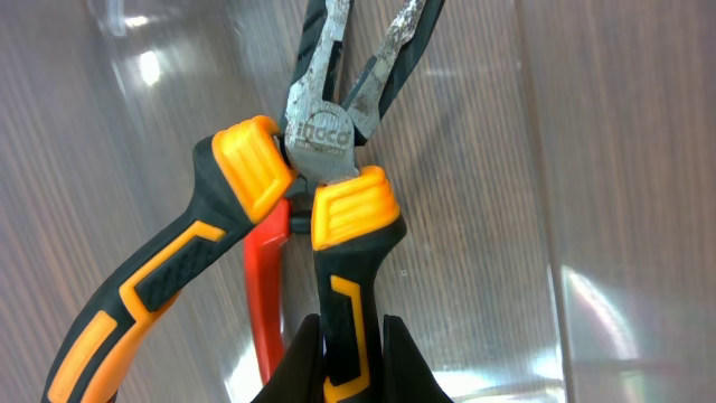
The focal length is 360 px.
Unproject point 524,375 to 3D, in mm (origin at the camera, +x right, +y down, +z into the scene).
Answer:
(75, 78, 159)

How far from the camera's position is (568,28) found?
12.6 cm

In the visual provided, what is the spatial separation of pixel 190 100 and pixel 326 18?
0.348ft

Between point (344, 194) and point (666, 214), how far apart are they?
0.437 ft

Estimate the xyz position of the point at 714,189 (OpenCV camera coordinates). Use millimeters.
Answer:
(131, -4, 131)

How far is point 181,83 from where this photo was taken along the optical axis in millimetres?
153

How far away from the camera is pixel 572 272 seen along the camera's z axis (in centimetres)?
14.6

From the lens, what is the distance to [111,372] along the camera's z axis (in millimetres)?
84

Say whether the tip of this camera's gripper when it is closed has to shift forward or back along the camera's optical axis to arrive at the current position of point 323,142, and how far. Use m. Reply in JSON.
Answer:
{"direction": "back", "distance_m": 0.020}

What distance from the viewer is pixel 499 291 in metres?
0.152

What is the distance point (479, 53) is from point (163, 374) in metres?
0.216

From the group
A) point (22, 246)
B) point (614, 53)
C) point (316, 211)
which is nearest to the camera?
point (316, 211)

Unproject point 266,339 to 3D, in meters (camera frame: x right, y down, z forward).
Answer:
(-0.036, 0.058, 0.150)

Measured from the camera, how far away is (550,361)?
0.511 ft

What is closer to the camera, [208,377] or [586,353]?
[586,353]

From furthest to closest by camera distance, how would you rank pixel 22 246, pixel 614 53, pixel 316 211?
pixel 22 246 > pixel 614 53 > pixel 316 211

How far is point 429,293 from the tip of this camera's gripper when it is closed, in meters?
0.071

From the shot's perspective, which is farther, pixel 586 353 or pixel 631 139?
pixel 586 353

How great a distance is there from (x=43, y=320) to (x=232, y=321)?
111 millimetres

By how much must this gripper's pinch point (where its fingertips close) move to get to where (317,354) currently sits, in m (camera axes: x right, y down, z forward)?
(-0.008, -0.003, -0.020)

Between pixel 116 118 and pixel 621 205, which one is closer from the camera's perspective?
pixel 621 205

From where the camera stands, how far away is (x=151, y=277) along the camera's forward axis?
78 mm

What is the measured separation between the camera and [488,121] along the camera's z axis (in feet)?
0.450

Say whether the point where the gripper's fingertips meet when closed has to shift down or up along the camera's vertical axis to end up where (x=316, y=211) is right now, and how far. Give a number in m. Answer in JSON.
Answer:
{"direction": "up", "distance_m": 0.033}

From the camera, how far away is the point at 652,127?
0.129 metres

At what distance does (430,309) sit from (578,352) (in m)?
0.065
